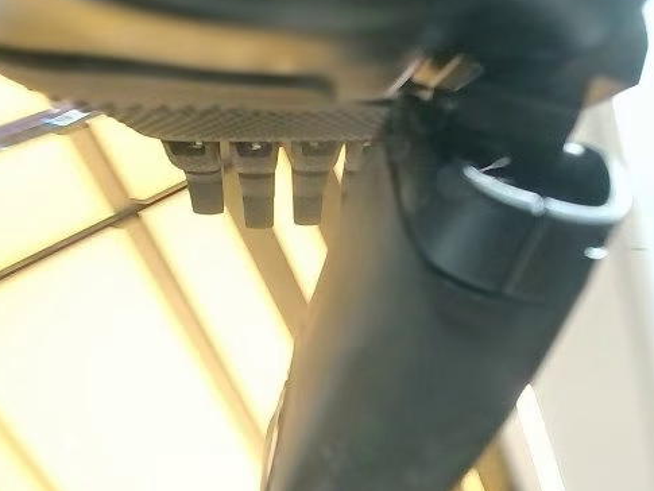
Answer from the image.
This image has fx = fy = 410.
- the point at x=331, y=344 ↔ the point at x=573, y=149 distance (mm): 43
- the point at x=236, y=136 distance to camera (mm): 81
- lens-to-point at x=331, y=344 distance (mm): 67
